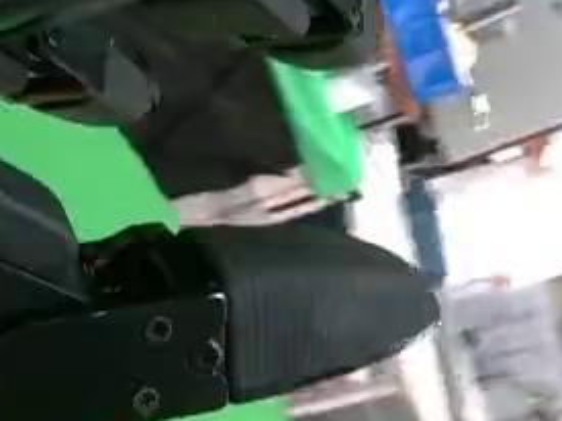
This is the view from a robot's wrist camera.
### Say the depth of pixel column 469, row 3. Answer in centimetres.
174.8

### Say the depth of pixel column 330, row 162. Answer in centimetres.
108.1

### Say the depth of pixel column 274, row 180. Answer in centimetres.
110.5

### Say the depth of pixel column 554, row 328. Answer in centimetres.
585.6

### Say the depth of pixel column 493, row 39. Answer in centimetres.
163.7

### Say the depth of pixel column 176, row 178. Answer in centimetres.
111.1

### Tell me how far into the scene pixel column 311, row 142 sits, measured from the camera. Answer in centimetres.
106.5

